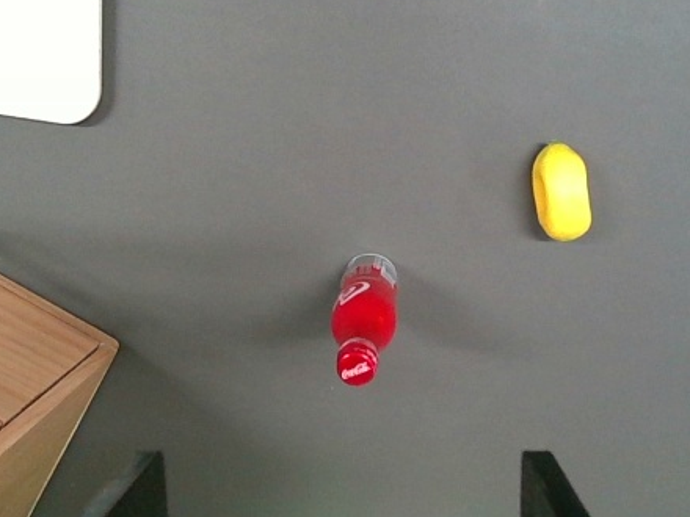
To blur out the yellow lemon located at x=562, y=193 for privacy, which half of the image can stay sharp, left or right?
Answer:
left
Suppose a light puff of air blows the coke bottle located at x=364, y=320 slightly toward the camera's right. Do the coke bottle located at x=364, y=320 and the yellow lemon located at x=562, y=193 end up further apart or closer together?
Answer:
closer together
